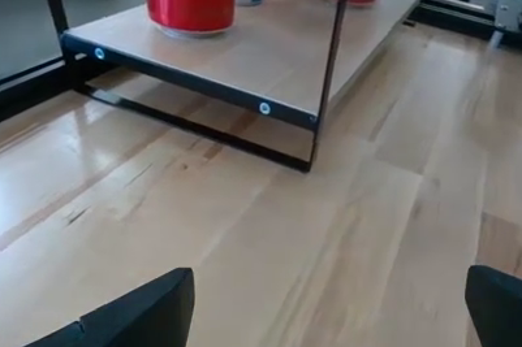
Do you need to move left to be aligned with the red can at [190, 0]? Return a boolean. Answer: true
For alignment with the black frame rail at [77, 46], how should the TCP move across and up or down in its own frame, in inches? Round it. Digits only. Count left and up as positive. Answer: 7, 3
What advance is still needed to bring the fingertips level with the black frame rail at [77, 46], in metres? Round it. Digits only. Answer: 0.22
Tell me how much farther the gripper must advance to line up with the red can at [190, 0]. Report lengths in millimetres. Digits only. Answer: 235
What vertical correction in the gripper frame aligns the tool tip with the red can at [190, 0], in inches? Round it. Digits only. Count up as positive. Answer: 4
